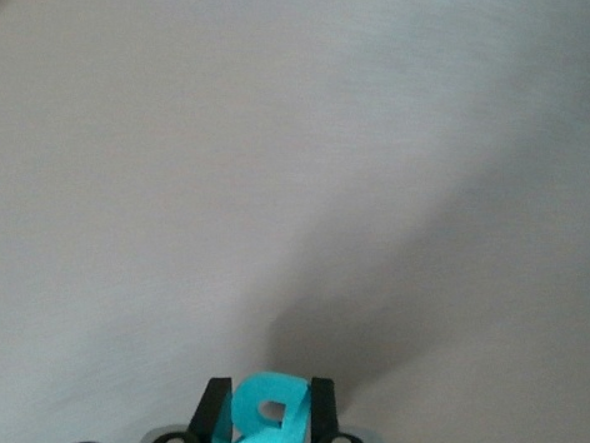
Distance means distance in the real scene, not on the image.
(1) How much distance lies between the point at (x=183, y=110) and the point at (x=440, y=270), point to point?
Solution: 4.4 inches.
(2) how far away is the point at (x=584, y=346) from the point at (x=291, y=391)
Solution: 4.2 inches.
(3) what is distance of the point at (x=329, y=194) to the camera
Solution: 7.0 inches.
